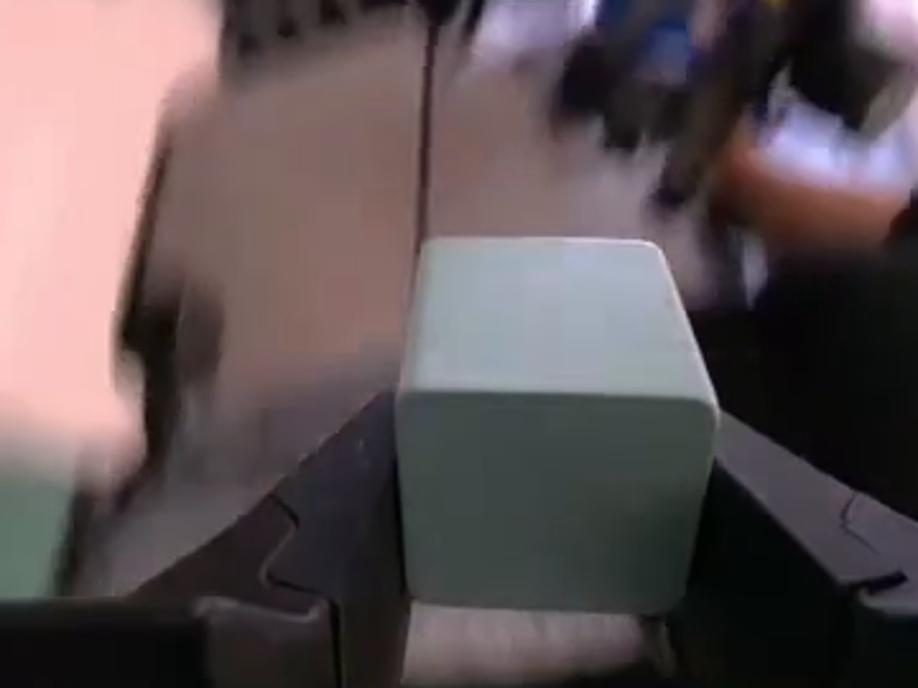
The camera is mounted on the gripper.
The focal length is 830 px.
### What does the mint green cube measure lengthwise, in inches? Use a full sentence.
The estimated length of the mint green cube is 1.8 inches.

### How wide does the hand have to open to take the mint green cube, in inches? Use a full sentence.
The real width of the mint green cube is roughly 1.2 inches.

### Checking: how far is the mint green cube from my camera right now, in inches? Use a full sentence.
Measured from the camera, the mint green cube is 3.2 inches away.

